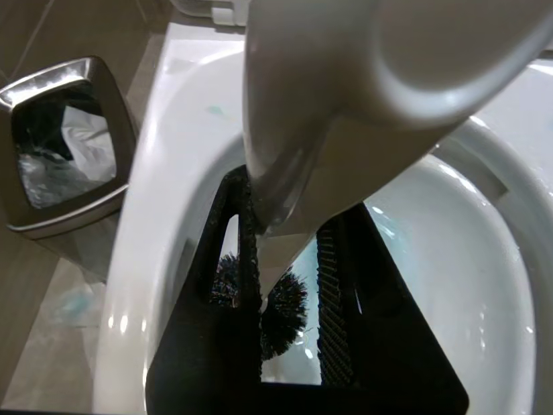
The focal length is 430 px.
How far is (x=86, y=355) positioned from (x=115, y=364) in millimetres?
493

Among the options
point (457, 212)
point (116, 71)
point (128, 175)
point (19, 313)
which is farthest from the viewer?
point (116, 71)

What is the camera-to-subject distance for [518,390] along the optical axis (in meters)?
0.336

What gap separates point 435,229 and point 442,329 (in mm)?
91

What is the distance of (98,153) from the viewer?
23.06 inches

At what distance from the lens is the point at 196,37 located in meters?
0.391

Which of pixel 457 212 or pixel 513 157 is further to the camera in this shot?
pixel 457 212

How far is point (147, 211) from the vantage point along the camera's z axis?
1.063 feet

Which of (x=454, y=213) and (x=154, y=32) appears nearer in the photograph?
(x=454, y=213)

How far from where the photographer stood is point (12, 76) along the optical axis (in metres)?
0.579

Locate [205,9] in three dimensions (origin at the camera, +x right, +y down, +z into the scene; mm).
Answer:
(-64, -178, 380)

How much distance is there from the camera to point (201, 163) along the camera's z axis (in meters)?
0.341

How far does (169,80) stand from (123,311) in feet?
0.665

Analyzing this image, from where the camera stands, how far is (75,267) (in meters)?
0.755

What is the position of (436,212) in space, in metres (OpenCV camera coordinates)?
(0.144, 0.004, 0.403)

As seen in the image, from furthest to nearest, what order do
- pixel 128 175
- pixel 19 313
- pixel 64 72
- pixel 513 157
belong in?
pixel 19 313 → pixel 64 72 → pixel 128 175 → pixel 513 157

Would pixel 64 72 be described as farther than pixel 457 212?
Yes

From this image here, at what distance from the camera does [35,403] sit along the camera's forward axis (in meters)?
0.674

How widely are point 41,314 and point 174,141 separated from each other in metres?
0.550

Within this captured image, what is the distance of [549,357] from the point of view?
1.058 ft

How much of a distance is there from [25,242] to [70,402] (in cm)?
26.9

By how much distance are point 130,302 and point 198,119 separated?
15.7 cm

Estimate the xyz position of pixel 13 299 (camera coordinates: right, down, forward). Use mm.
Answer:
(-422, 148, 658)
